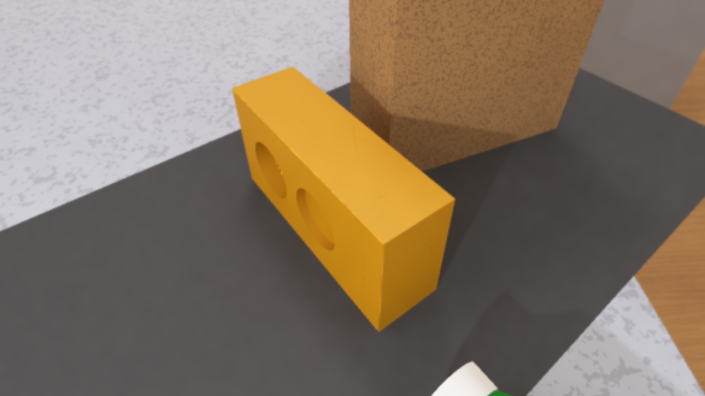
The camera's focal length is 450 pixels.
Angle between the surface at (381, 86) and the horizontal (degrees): 90 degrees
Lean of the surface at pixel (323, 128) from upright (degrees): 90 degrees
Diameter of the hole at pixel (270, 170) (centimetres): 3.6 cm
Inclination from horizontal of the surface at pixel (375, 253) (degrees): 90 degrees
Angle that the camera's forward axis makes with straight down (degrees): 43 degrees
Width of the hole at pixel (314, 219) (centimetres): 3.6 cm
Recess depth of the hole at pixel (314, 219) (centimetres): 0.5 cm
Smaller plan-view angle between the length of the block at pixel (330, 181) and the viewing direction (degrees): 36 degrees
